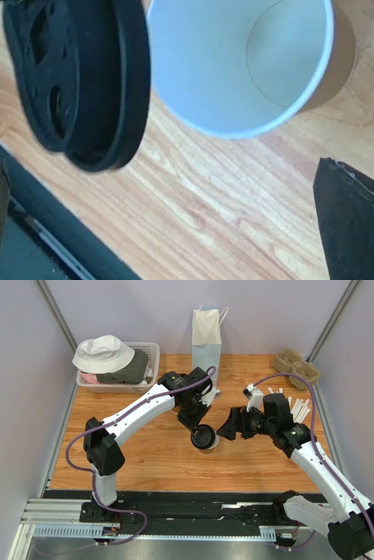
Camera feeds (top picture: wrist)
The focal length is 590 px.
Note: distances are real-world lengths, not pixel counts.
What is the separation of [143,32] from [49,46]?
0.136 ft

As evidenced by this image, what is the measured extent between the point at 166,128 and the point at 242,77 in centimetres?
6.8

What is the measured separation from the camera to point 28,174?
0.445 meters

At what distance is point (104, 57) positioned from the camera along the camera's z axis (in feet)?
0.598

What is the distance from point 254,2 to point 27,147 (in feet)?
0.694

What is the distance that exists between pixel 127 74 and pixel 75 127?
0.026m

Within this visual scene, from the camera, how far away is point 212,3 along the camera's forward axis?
30.0 centimetres

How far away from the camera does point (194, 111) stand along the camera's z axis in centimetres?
27.2

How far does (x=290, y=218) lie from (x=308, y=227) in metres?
0.011

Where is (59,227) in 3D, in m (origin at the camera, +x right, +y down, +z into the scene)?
(-0.093, 0.063, 0.431)

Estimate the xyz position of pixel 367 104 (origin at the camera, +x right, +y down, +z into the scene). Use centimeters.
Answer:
(9.5, -1.9, 31.7)

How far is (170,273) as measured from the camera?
380mm

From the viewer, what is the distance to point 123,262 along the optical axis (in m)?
0.402

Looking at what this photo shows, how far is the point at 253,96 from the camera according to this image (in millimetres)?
326

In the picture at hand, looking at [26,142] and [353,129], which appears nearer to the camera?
[353,129]

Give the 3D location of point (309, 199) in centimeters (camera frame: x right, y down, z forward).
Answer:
(6.7, 3.3, 33.4)

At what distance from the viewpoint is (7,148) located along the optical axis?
17.71 inches

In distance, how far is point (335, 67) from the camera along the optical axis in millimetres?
268

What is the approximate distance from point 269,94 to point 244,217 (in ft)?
0.244
